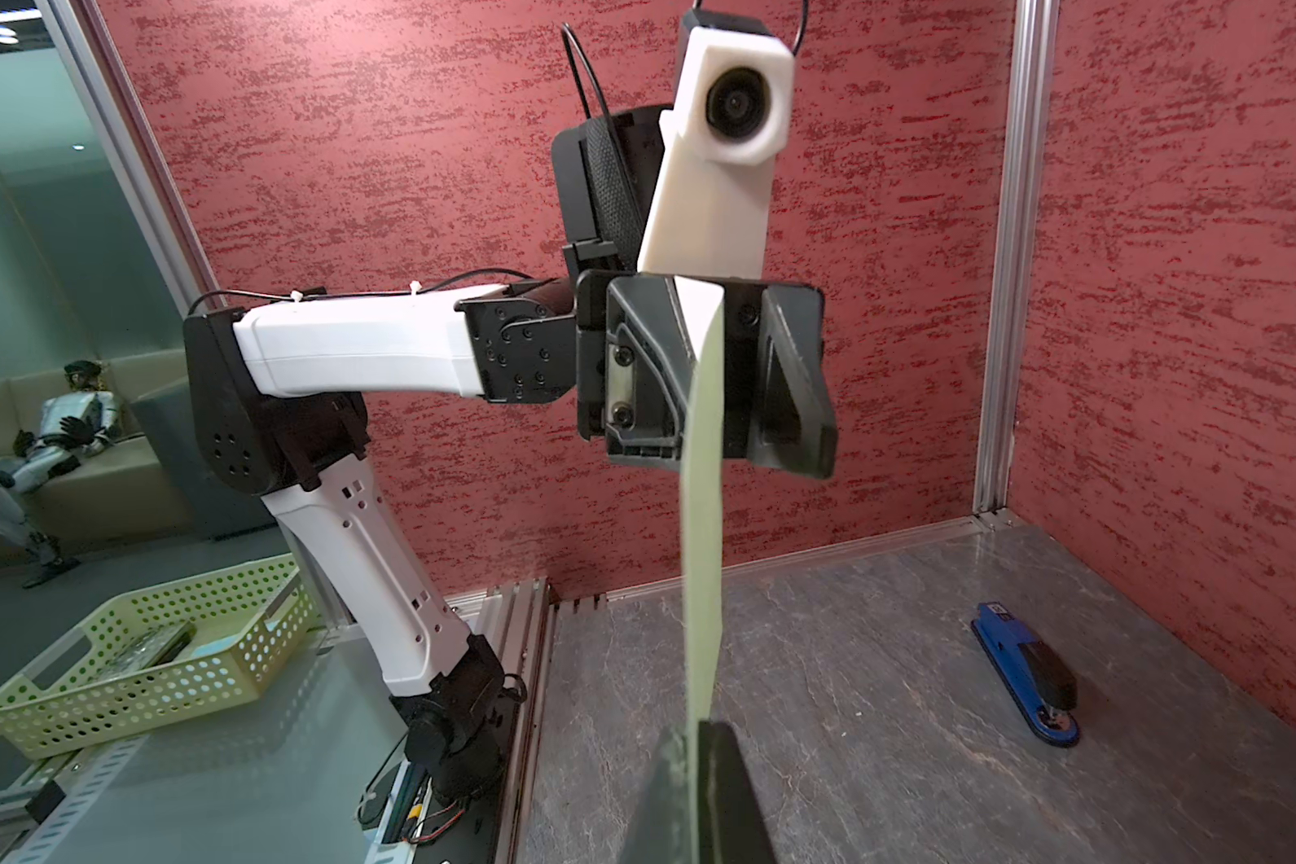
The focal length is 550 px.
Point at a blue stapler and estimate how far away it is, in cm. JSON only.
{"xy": [1041, 684], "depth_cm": 52.0}
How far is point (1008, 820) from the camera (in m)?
0.461
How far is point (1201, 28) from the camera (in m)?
0.495
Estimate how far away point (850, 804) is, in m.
0.490
